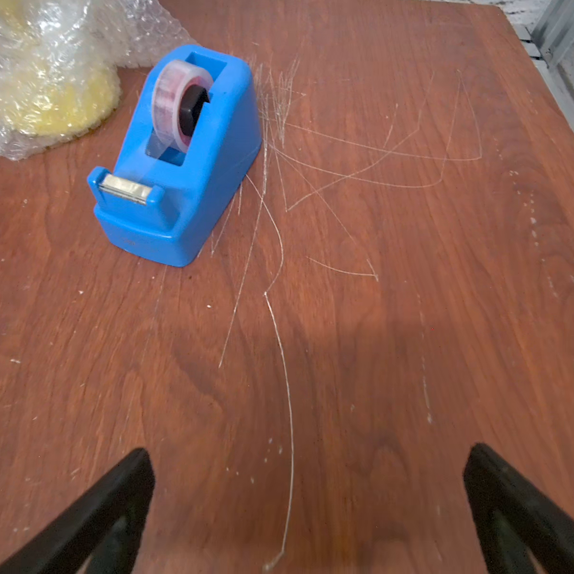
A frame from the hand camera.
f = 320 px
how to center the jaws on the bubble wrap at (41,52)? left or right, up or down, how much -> 6.1 inches left, then 4.5 inches up.
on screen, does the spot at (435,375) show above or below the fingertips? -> Above.
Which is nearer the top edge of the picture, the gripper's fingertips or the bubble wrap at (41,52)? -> The bubble wrap at (41,52).
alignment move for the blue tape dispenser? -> 2.8 inches left, then 2.9 inches up.
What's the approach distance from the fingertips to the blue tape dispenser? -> About 4.7 inches.
